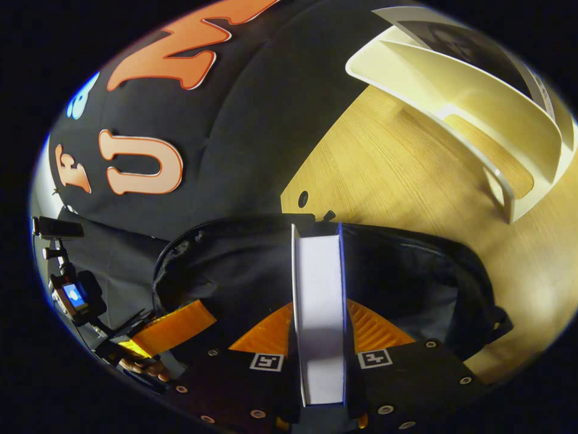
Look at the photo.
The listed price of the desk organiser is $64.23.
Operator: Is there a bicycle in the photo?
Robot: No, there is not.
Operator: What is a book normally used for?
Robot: Reading.
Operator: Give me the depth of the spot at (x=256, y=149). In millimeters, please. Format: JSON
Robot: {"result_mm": 541}
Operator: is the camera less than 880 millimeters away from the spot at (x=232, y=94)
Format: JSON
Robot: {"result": true}
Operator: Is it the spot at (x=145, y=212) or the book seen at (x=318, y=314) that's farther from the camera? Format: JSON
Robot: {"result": "spot at (x=145, y=212)"}
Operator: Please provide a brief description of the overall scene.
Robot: A gripper with orange fingers holds an upright object that appears to be a book, seen through a wide-angle lens. A cream-coloured holder stands on a light wooden surface to the right. Black material with large orange letters lies to the upper left.
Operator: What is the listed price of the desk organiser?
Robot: The listed price of the desk organiser is $64.23.
